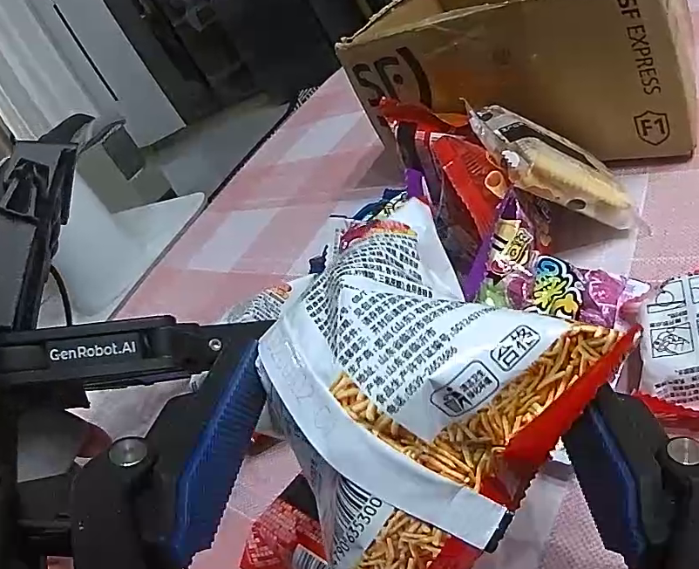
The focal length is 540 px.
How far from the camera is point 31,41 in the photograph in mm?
2753

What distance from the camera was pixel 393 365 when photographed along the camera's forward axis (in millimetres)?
98

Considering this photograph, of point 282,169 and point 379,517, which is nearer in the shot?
point 379,517

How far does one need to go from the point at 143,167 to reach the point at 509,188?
1910 mm

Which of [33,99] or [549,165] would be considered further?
[33,99]

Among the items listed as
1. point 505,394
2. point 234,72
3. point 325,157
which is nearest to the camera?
point 505,394

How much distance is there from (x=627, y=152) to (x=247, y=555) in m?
0.261

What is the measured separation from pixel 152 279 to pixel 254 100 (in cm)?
241.7

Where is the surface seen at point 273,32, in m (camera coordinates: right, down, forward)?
(-0.366, -1.121, 2.222)

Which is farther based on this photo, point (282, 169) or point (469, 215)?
point (282, 169)

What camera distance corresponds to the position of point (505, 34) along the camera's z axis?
0.757 ft

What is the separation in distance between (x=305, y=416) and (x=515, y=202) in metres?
0.130

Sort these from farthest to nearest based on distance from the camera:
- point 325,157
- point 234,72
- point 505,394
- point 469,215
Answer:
point 234,72 → point 325,157 → point 469,215 → point 505,394

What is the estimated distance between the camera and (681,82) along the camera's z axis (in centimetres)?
20.1

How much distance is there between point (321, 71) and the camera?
228.1cm

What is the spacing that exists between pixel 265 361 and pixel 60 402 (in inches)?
5.44

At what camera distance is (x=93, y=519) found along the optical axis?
2.54 inches

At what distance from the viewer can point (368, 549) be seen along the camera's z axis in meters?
0.096

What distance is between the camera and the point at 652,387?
147mm

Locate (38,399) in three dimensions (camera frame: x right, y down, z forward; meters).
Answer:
(-0.128, 0.051, 0.191)

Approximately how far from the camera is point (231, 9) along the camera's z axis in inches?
87.89

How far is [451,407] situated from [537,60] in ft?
0.673

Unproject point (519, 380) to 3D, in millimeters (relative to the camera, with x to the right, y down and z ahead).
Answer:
(29, 17, 88)
